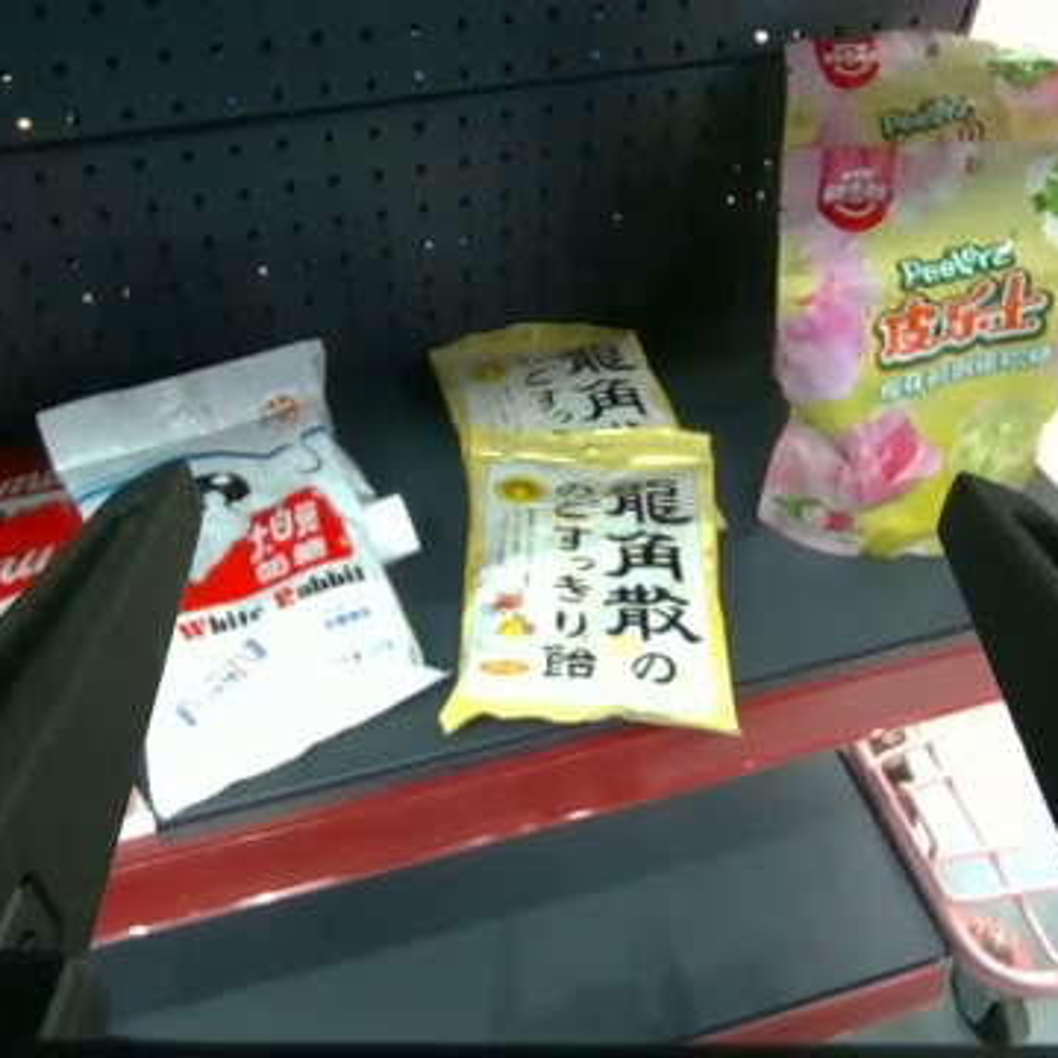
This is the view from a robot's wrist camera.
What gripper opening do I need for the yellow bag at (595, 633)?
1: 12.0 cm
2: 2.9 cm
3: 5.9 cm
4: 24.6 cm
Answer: 1: 12.0 cm
